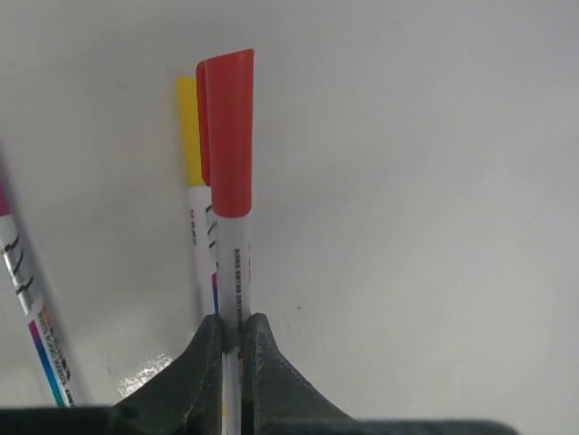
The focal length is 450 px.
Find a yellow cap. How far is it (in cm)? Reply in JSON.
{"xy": [185, 83], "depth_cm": 17.5}
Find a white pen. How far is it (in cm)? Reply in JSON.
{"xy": [224, 77], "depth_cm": 10.4}
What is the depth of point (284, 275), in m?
0.21
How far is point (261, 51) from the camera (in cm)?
19.4
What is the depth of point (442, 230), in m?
0.26
